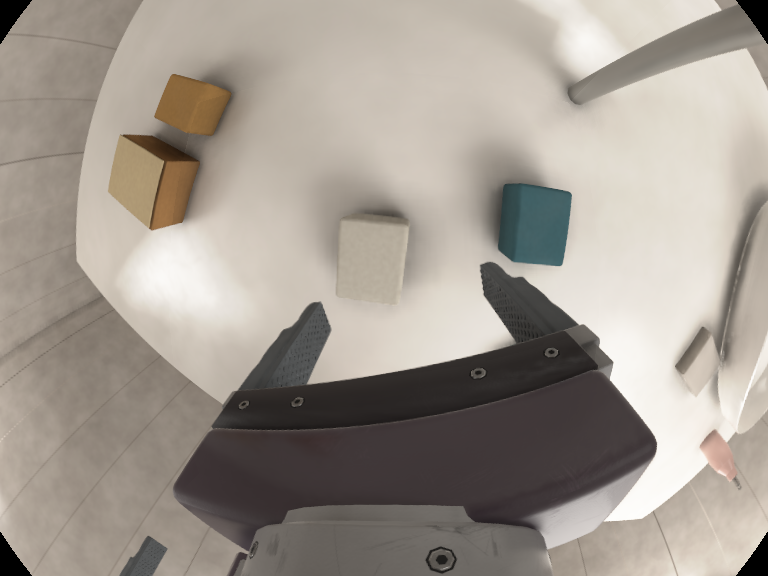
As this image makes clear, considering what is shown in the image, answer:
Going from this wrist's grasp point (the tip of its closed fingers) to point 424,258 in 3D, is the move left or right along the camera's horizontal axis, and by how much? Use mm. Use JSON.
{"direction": "right", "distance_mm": 29}

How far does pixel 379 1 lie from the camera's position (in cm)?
18.1

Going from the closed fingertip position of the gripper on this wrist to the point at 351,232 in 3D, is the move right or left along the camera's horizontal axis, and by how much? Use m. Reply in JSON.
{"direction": "left", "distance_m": 0.040}

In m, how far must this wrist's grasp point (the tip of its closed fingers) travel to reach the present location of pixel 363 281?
0.067

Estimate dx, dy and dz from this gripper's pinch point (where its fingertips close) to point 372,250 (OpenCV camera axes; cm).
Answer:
(-2.2, -3.9, 4.7)

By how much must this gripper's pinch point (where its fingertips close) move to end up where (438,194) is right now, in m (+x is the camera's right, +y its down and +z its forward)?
(0.041, -0.099, 0.070)

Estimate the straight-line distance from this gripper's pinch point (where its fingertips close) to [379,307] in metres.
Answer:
0.123

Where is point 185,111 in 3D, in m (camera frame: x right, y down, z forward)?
(-0.217, -0.193, 0.199)

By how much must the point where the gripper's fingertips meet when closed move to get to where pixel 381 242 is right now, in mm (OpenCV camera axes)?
(-15, -46, 44)

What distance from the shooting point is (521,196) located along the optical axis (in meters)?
0.200

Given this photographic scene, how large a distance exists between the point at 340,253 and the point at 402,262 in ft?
0.180

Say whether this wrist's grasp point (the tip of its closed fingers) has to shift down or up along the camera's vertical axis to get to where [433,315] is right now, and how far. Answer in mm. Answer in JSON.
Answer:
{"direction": "down", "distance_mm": 23}

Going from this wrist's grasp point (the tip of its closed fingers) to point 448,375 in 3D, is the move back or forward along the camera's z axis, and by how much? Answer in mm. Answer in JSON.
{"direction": "back", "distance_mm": 118}

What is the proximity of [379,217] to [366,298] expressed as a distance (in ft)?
0.250

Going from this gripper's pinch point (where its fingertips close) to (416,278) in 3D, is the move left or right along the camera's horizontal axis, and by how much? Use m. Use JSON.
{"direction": "right", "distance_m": 0.022}

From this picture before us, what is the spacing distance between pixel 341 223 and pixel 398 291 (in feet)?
0.255

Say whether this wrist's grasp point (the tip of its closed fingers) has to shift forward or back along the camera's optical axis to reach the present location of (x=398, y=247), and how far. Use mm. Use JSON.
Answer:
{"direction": "forward", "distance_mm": 44}

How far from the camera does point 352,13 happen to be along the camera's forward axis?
0.190 meters

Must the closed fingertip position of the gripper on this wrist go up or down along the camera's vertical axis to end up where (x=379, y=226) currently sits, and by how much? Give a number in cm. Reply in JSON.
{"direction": "up", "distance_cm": 5.9}

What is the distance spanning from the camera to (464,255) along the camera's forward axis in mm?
274
